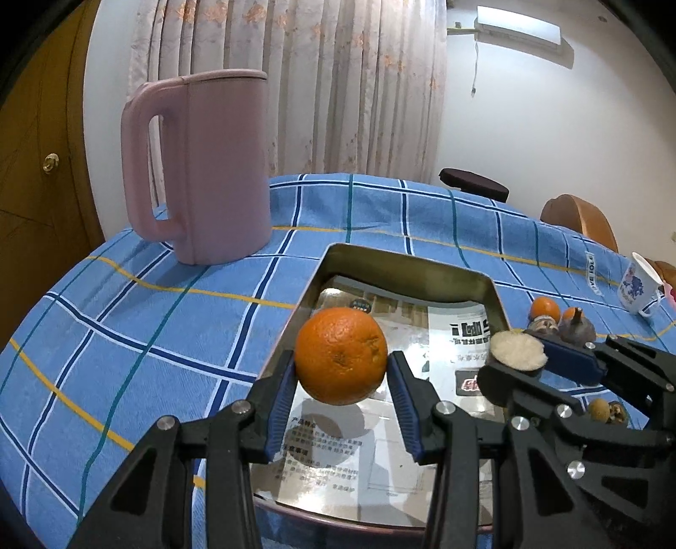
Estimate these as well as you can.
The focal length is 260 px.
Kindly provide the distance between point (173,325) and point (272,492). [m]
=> 0.158m.
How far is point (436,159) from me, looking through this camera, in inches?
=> 88.4in.
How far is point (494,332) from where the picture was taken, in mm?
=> 180mm.
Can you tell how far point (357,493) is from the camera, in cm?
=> 10.9cm.
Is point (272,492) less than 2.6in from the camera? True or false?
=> False.
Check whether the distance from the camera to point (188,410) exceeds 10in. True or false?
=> False.
